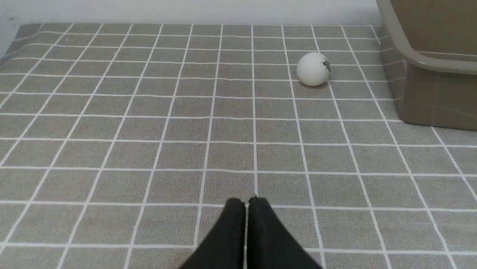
Query: Do you know how wide the ball is? [cm] Round it. Return JSON.
Result: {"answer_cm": 4}
